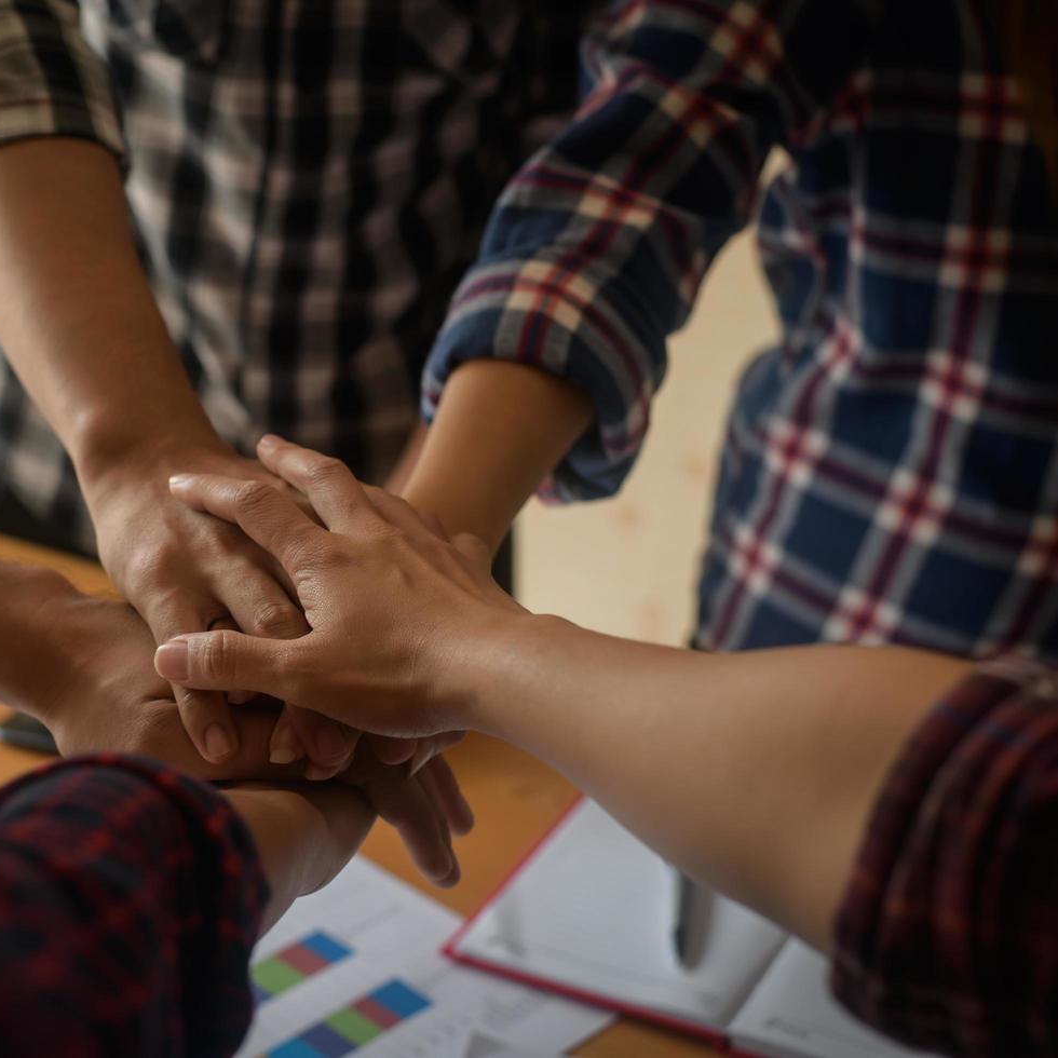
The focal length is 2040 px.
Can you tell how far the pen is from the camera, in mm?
1128 mm.
